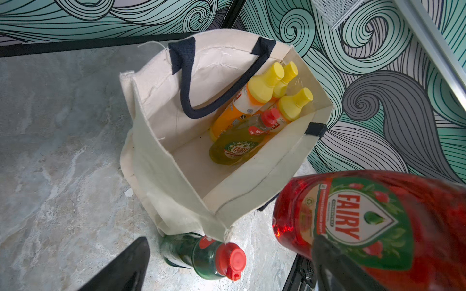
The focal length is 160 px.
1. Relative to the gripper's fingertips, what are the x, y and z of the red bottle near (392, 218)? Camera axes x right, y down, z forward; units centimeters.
[12.6, 0.0, 3.1]
